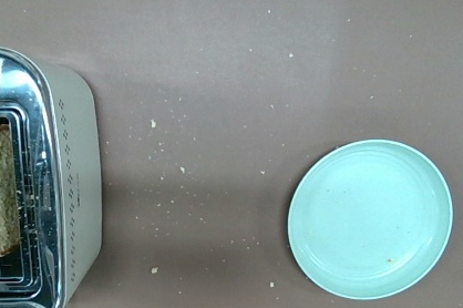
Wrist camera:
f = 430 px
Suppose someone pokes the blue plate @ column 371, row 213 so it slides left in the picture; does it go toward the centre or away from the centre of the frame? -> Toward the centre.
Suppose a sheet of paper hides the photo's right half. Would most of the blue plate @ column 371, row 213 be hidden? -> Yes.
